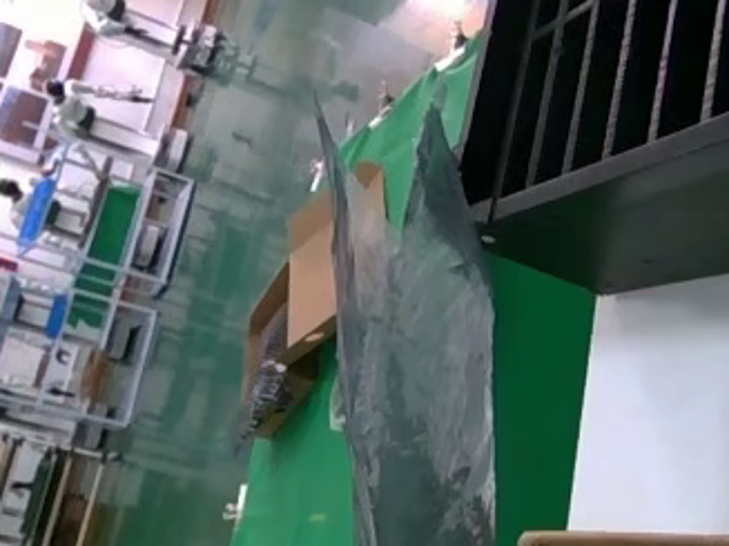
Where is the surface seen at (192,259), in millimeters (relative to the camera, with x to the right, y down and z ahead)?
(-1161, -87, 5913)

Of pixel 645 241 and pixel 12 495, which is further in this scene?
pixel 12 495

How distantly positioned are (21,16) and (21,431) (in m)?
3.38

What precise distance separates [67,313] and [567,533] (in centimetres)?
608.2

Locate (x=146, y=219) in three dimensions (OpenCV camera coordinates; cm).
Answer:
(-159.9, -38.8, 639.7)

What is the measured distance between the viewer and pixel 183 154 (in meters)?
7.04

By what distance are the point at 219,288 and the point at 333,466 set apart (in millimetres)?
4050

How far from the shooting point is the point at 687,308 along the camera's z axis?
599mm

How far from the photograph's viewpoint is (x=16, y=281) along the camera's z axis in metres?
5.99

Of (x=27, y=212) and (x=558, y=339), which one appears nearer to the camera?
(x=558, y=339)

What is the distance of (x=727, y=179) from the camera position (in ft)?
1.46

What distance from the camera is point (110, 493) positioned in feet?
19.90

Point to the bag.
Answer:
(413,322)

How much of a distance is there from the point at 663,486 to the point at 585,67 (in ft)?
0.90

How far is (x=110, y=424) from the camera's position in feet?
19.60

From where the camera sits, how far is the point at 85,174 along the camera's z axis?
6.58 meters

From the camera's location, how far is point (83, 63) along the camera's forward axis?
7.17 m

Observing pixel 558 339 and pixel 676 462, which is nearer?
pixel 676 462
